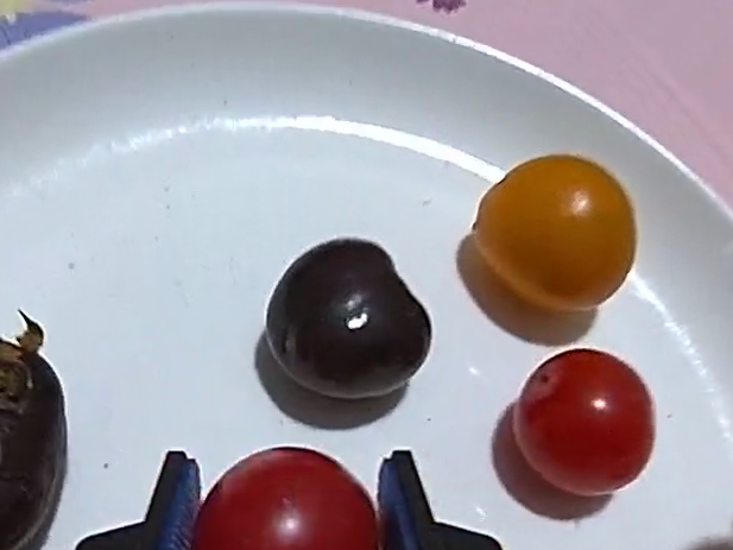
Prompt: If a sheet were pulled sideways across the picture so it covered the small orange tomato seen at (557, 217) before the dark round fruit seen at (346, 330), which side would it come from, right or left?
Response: right

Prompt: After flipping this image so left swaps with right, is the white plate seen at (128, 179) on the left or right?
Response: right

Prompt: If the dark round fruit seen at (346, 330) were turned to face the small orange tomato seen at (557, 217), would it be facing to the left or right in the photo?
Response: right

